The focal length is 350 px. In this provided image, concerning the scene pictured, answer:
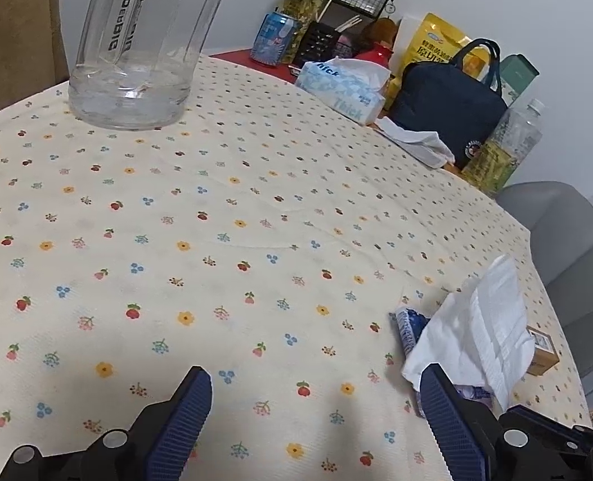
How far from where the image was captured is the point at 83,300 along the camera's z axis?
14.1 cm

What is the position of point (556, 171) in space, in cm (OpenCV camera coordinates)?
(87.6, -26.6, 92.2)

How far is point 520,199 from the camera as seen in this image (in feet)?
2.34

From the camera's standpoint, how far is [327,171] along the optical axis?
0.35 m

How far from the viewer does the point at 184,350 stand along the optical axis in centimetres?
14.6

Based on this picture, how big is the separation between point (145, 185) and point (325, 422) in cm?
18.5

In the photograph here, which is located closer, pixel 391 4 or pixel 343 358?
pixel 343 358

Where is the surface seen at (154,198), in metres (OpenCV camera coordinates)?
(-0.093, -0.029, 0.214)

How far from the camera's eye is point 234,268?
0.651 ft

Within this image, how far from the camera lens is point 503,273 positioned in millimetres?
188

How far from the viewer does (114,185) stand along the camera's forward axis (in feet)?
0.68

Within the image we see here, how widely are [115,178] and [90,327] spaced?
0.12m

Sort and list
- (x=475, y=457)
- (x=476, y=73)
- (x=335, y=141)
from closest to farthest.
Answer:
(x=475, y=457), (x=335, y=141), (x=476, y=73)

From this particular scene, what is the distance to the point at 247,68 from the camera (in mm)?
534

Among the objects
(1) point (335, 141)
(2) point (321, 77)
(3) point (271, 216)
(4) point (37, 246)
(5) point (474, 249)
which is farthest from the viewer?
(2) point (321, 77)

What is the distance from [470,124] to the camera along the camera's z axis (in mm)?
620

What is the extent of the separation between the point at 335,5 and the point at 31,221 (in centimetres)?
85.0

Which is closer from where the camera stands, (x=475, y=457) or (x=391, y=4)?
(x=475, y=457)

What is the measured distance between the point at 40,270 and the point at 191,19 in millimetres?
225

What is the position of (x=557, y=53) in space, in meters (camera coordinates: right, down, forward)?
(0.777, -0.611, 0.717)

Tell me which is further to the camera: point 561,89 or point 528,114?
point 561,89

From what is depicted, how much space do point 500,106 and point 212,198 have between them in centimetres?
64.6

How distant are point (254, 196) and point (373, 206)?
5.13 inches
